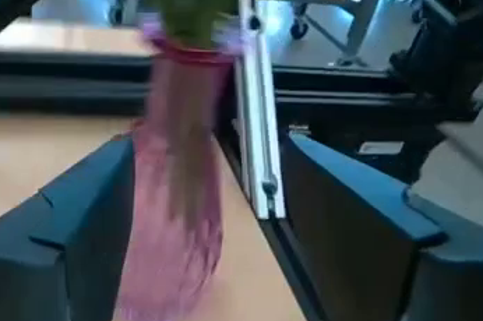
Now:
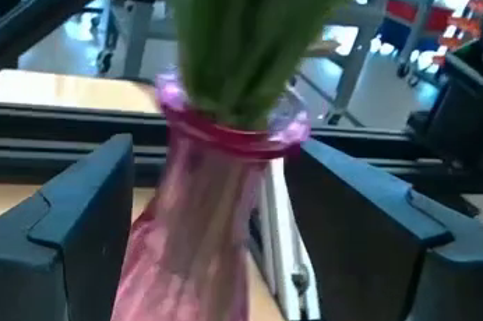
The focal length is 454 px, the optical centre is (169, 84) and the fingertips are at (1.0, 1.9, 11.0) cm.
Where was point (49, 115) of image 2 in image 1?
[61, 60]
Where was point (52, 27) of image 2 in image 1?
out of view
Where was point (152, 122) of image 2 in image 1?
[149, 62]
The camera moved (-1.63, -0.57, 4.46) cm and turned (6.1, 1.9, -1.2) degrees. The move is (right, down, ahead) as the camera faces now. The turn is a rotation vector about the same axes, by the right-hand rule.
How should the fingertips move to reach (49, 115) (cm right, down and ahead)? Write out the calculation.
Match in image 1: (61, 60)
Lens distortion: small
Without the rotation = (61, 60) rotated by (-6.1, -1.9, 1.2) degrees = (45, 106)
Parallax in y = 106 - 115 = -9 px, too small to triangulate
Depth by eye ≈ 33.3 cm
Right of the camera = (x - centre x) * depth / focal length = (49 - 169) * 33.3 / 454 = -8.8 cm
Down from the camera = (y - centre y) * depth / focal length = (115 - 84) * 33.3 / 454 = 2.3 cm
Offset = (right, down, depth) - fingertips = (-8.8, 2.3, 33.3) - (1.0, 1.9, 11.0) = (-9.8, 0.4, 22.3) cm
Between the fingers? no
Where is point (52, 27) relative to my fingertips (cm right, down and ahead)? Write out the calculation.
Match in image 1: out of view, so can't triangulate
Depth by eye ≈ 25.3 cm
Right of the camera = (x - centre x) * depth / focal length = (52 - 169) * 25.3 / 454 = -6.5 cm
Down from the camera = (y - centre y) * depth / focal length = (27 - 84) * 25.3 / 454 = -3.2 cm
Offset = (right, down, depth) - fingertips = (-6.5, -3.2, 25.3) - (1.0, 1.9, 11.0) = (-7.5, -5.1, 14.3) cm
Between the fingers? no
